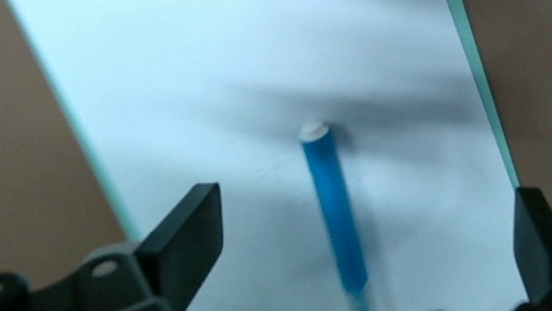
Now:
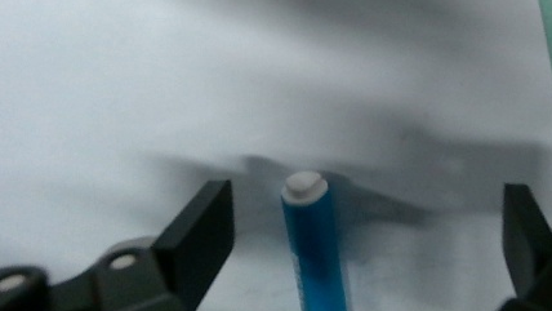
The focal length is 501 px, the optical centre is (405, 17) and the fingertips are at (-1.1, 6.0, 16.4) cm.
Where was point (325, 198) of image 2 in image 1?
[327, 135]
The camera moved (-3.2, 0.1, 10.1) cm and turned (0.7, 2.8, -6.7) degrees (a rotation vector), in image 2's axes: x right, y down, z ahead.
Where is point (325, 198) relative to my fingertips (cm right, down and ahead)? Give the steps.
Match in image 1: (327, 135)
Lens distortion: small
Corrected for the turn = (327, 135) rotated by (-0.7, -2.8, 6.7) degrees = (288, 131)
Shift in y = 131 - 198 = -67 px
Pixels from centre = 131 - 17 = 114 px
Depth = (focal length × move down - pixels from centre × move ahead) / shift = (501 × 0.1 - 114 × 10.1) / (-67) = (50.1 - 1151.4) / (-67) = -1101.3 / (-67) = 16.4 cm
Right of the camera = (x - centre x) × depth / focal length = (325 - 405) × 16.4 / 501 = -2.6 cm
Down from the camera = (y - centre y) × depth / focal length = (198 - 17) × 16.4 / 501 = 5.9 cm
From the fingertips = (right, down, depth) - fingertips = (-2.6, 5.9, 16.4) - (-1.1, 6.0, 16.4) = (-1.5, -0.1, 0.0) cm
Between the fingers? yes
